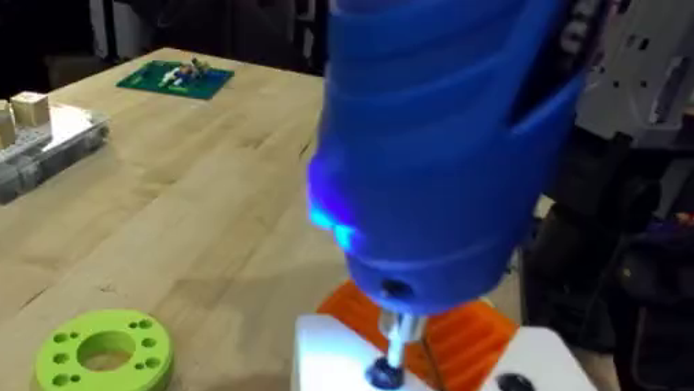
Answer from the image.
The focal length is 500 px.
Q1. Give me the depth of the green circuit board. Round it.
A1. 0.88m.

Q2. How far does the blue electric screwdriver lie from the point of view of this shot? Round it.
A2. 0.08m.

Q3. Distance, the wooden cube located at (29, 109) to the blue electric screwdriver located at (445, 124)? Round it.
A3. 0.61m.

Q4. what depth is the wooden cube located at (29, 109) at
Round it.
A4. 0.58m.

